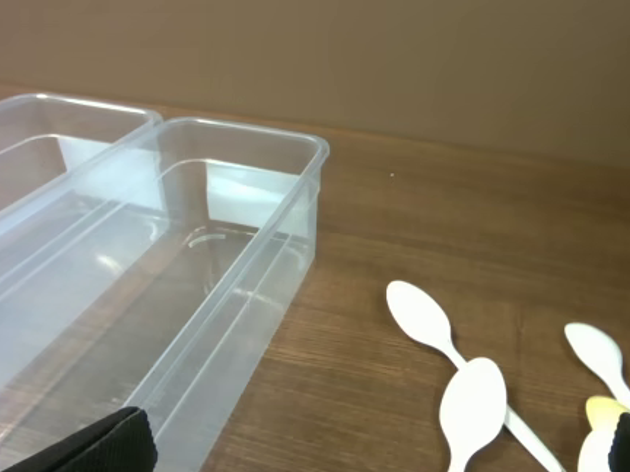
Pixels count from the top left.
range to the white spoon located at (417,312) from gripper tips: 25.1 centimetres.
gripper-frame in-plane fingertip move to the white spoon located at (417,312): Right 2.4 centimetres / down 10.6 centimetres.
